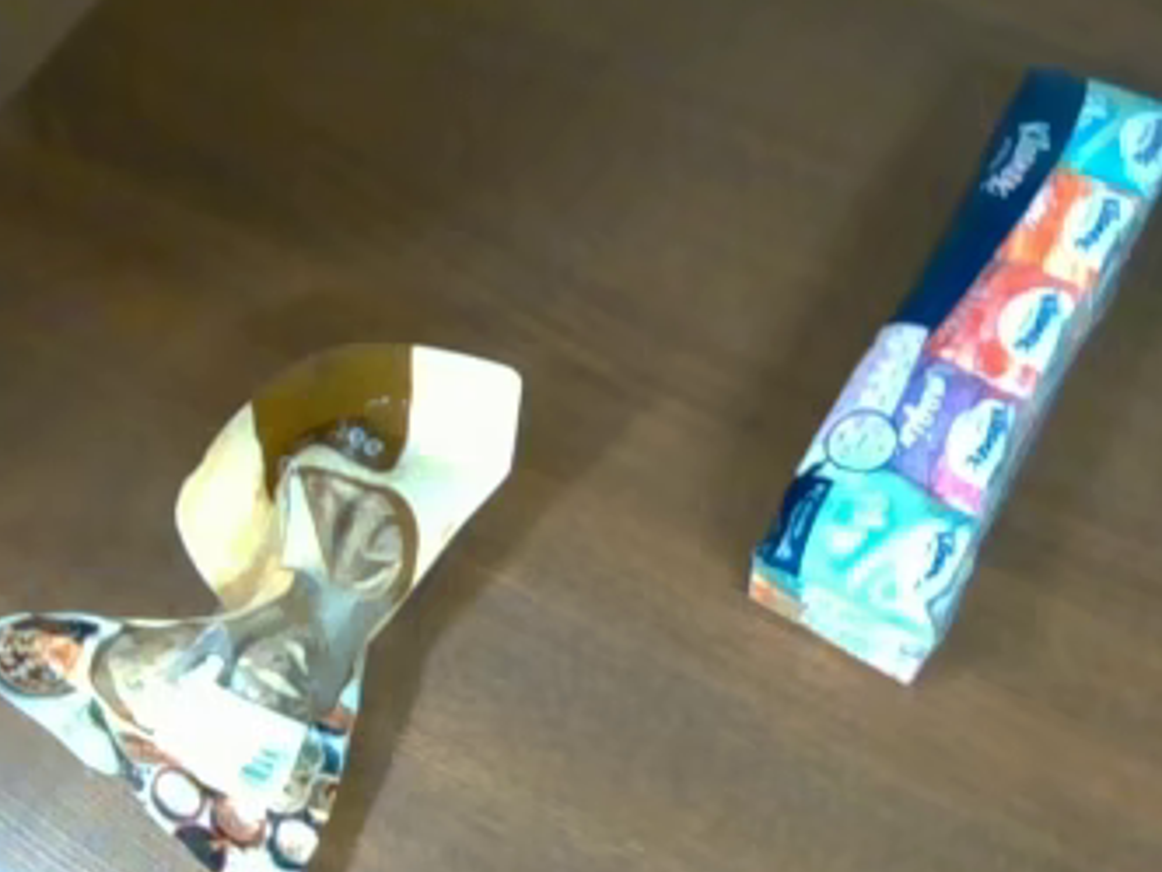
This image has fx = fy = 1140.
[request] If the centre marker had to be moved to sit on the crumpled yellow snack bag at column 281, row 653, should the marker go right or left?
[reply] Left.
[request] Say someone nudges the colourful tissue pack at column 978, row 369 straight toward the middle of the picture. Would it slide right or left?
[reply] Left.
[request] Suppose you trimmed away the right half of the picture. Would most of the colourful tissue pack at column 978, row 369 remain?
[reply] No.
